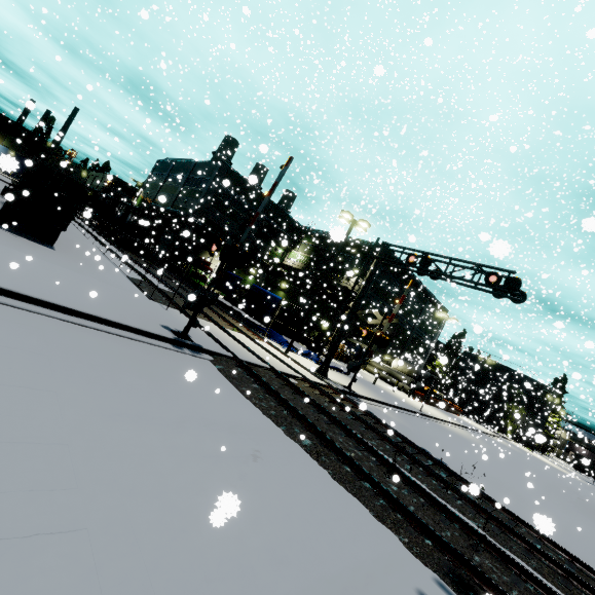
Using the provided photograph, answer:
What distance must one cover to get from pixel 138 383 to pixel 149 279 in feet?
56.1

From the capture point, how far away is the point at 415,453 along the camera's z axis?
1336 cm

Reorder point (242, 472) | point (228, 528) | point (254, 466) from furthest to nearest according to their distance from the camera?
point (254, 466) → point (242, 472) → point (228, 528)

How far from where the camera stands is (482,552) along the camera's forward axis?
7.54 meters

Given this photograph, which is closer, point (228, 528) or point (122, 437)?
point (228, 528)

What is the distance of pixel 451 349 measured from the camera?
237 ft

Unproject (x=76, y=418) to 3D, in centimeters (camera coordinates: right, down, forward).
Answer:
(-333, 183, 510)

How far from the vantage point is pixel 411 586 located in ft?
17.1

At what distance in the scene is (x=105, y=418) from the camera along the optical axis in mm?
5451

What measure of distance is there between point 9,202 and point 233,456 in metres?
18.4

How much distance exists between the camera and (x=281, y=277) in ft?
166

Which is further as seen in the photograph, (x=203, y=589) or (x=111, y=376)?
(x=111, y=376)

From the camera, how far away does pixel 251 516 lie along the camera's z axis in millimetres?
4943

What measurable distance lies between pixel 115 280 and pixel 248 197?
29.7 meters

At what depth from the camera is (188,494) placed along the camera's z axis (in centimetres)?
472

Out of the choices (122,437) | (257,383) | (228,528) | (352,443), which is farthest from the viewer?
(257,383)

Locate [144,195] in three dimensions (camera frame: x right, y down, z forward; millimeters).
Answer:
(-25810, -17242, 55708)

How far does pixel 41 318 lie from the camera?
26.4 feet

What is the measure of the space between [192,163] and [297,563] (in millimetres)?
49867

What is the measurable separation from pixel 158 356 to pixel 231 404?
2641mm

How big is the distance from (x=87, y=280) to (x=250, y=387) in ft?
26.3

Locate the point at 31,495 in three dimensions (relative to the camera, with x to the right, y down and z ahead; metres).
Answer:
(-2.75, 2.05, 3.53)

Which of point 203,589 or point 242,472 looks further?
point 242,472
